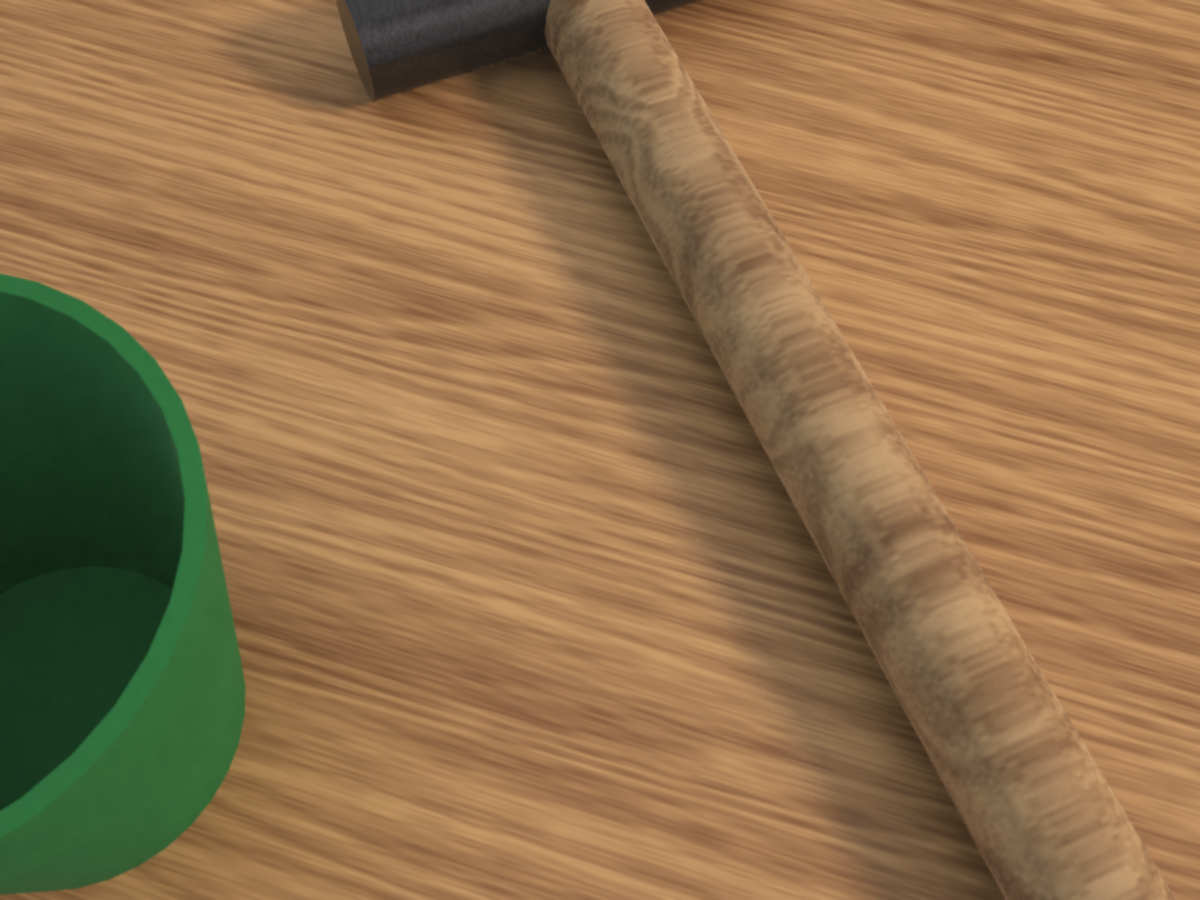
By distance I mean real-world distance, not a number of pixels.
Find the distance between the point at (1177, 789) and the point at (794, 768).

7.2 cm

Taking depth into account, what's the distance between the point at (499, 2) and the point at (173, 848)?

19.4 cm

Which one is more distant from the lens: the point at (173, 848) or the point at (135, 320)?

the point at (135, 320)

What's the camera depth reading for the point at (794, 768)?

24.3 cm

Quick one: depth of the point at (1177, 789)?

24.2 cm

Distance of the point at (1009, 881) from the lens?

21.9 cm

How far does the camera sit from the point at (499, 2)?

29.8 cm

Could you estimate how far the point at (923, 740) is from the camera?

23.3 cm

